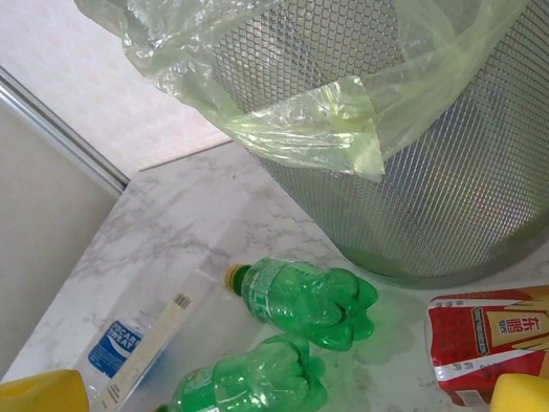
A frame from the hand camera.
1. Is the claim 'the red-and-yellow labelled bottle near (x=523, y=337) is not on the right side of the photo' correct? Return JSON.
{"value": "no"}
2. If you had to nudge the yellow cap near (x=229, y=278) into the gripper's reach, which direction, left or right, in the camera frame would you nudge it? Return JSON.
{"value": "right"}
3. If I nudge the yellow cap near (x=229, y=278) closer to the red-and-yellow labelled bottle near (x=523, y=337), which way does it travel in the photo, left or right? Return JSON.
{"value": "right"}
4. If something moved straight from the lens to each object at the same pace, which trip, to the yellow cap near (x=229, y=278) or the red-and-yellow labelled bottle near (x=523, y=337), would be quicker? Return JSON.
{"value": "the red-and-yellow labelled bottle"}
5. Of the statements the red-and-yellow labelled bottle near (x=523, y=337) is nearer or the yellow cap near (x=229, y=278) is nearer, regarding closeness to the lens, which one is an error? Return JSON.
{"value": "the yellow cap is nearer"}
